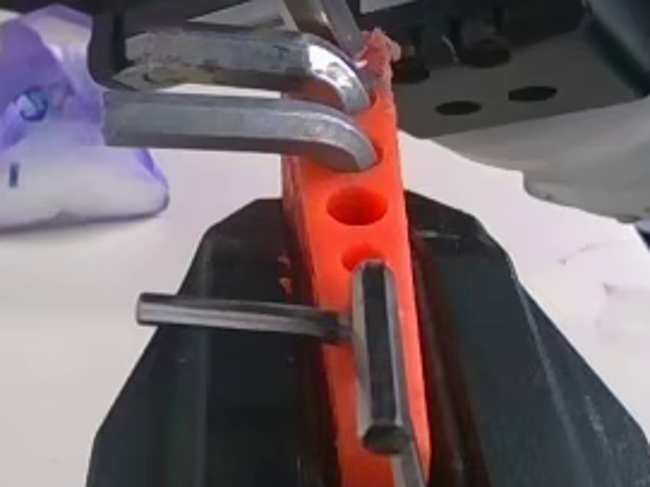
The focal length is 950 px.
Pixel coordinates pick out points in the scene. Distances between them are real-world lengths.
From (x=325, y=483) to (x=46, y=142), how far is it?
36.4cm

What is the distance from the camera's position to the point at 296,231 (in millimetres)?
78

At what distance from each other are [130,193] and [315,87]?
37.6 cm

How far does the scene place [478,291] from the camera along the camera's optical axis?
0.249 ft

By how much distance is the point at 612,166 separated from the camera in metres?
0.159

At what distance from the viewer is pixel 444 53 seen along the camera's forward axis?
10.7cm

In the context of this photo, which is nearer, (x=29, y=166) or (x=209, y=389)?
(x=209, y=389)

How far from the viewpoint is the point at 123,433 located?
6.5 cm

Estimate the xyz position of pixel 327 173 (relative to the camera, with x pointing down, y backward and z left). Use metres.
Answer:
(-0.006, -0.075, 0.000)

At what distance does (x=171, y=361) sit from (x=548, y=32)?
58mm

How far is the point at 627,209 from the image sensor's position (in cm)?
19.0

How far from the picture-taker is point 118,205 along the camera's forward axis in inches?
17.22

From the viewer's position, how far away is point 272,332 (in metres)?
0.068

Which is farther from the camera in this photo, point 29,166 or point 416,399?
point 29,166

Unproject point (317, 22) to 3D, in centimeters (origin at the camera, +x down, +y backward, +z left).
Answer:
(-1.8, -7.8, 0.1)

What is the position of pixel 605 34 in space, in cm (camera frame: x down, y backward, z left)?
(-2.3, -10.7, -3.1)

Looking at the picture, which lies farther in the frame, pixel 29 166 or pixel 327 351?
pixel 29 166

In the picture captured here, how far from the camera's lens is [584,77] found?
117mm

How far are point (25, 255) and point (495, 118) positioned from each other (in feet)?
1.036

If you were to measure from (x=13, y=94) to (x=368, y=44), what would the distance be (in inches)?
14.99
